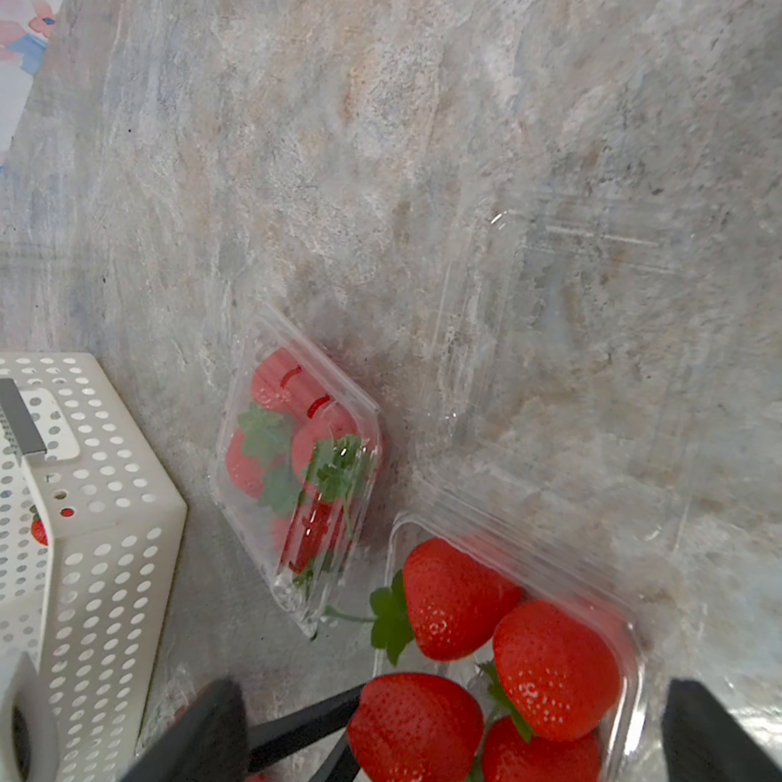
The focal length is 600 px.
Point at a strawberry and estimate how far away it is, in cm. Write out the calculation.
Location: (416, 729)
Opposite edges: (354, 715), (472, 763)
Size in pixels = √((472 − 354)² + (763 − 715)²) = 127 px
Physical size ≈ 4.1 cm
Distance from the camera = focal length × physical size ÷ size in pixels = 600 × 4.1 ÷ 127 = 19.4 cm
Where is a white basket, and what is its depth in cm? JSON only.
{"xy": [108, 554], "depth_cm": 37.1}
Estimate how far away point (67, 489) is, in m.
0.37
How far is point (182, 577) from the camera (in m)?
0.42
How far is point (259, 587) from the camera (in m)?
0.35
